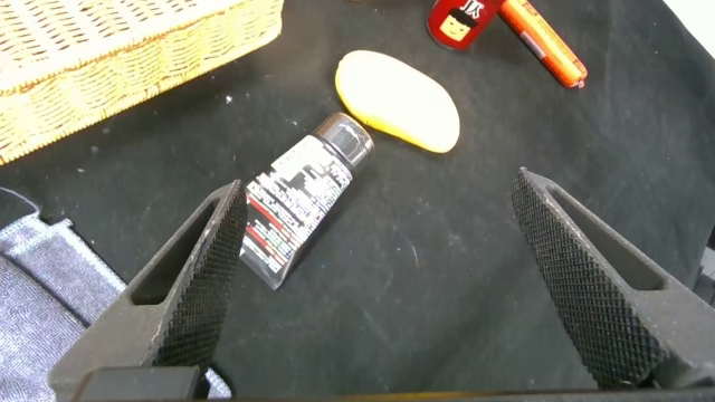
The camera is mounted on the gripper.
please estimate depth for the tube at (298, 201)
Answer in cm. 25.9 centimetres
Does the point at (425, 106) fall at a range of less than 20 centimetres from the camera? no
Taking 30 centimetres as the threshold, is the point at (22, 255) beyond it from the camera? no
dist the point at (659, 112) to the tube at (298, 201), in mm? 523 millimetres
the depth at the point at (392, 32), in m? 0.375 metres
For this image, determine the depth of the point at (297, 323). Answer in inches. 10.1 inches
